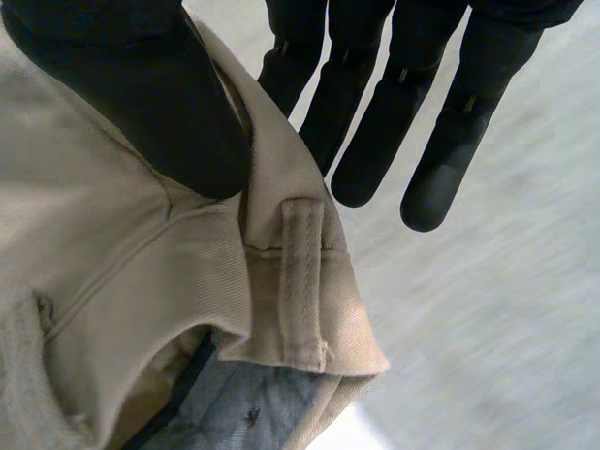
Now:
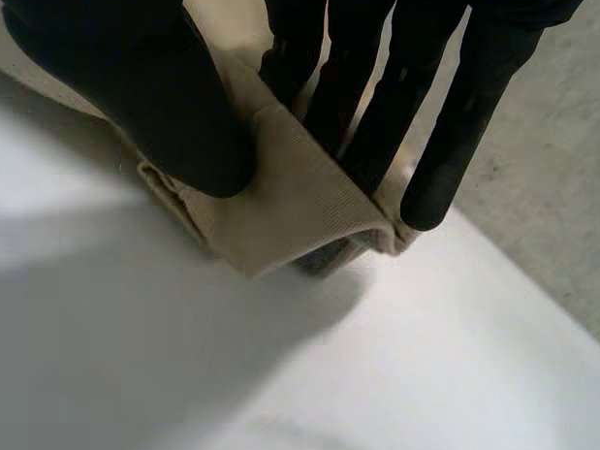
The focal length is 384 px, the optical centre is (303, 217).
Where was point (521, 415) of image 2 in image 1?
out of view
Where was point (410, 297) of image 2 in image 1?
out of view
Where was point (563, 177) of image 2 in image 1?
[404, 357]
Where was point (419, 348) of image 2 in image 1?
out of view
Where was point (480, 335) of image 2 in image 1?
out of view
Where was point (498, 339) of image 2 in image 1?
out of view
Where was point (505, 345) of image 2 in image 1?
out of view
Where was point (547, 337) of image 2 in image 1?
out of view
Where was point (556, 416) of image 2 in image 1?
out of view
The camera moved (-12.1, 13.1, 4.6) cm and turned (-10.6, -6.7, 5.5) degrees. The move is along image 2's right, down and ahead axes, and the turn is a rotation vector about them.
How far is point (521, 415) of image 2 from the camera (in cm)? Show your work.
In image 1: out of view, so can't triangulate
Depth ≈ 19.8 cm
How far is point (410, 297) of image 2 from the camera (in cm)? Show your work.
In image 1: out of view, so can't triangulate
Depth ≈ 21.3 cm
